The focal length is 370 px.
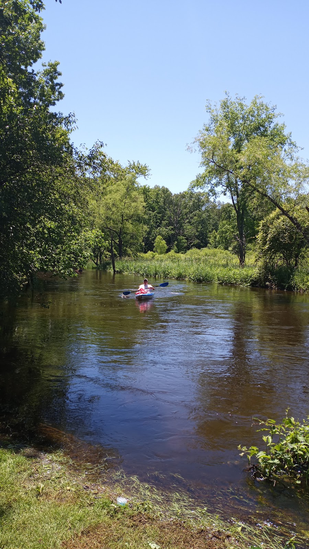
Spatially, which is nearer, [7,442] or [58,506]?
[58,506]

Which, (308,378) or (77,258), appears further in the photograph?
(77,258)

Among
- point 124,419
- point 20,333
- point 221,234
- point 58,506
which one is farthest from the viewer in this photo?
point 221,234

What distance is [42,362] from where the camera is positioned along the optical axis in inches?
372

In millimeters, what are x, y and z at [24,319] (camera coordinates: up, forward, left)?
(-1824, 14898, 5264)

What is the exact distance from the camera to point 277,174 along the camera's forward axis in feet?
77.6

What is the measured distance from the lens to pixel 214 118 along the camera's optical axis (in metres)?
40.6

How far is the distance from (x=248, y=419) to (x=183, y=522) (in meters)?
3.18

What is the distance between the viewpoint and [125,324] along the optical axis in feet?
48.1

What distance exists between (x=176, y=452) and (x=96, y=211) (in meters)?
41.9

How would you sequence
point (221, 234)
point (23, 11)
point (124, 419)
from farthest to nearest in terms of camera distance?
point (221, 234)
point (23, 11)
point (124, 419)

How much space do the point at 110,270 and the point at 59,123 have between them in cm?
4246

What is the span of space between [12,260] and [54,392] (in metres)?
3.10

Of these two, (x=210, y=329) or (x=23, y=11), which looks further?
(x=210, y=329)

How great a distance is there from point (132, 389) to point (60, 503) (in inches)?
171

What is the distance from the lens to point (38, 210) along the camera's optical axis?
25.1 ft

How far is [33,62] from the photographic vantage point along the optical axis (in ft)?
69.0

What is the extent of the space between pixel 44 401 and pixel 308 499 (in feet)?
15.7

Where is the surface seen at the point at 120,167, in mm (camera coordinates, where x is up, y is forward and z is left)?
(2599, 8961, 822)

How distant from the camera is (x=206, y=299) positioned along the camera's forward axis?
2181cm

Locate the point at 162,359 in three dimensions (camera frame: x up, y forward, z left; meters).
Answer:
(-2.36, 10.18, -0.22)

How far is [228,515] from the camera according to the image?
390 cm

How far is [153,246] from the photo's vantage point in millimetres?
73125
